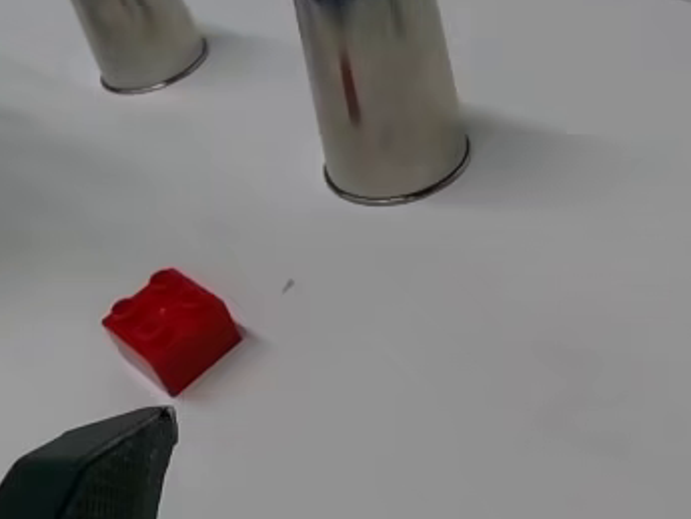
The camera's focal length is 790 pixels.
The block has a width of 33 millimeters.
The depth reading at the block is 242 millimeters.
